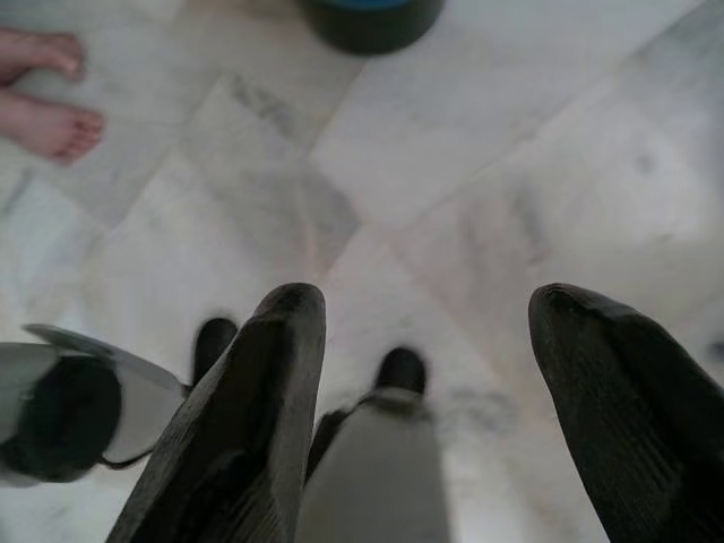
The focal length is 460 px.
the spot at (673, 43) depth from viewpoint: 607 millimetres
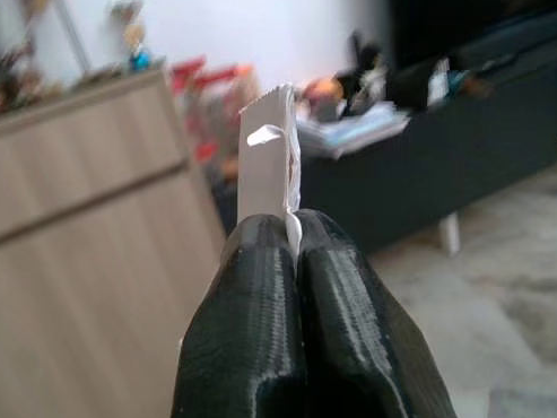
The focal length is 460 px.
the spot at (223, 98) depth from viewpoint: 1088 millimetres
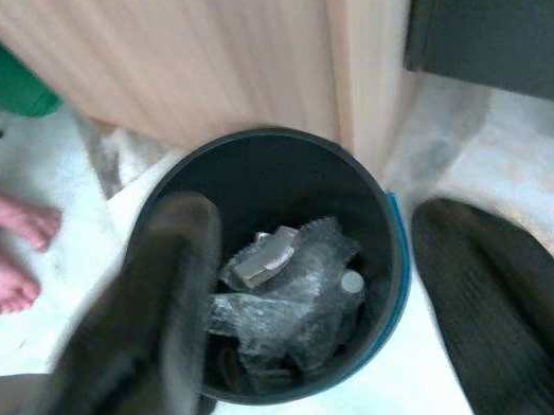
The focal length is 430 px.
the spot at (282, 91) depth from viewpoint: 384 millimetres
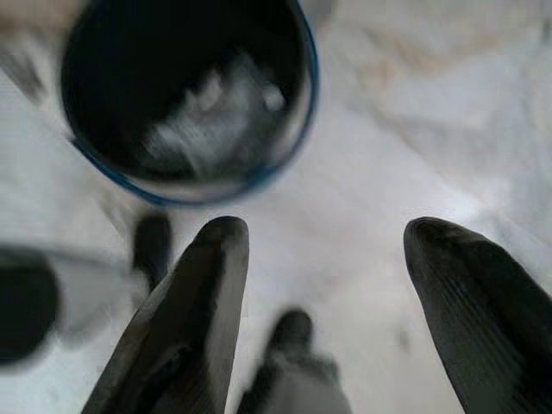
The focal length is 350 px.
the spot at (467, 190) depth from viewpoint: 610 millimetres
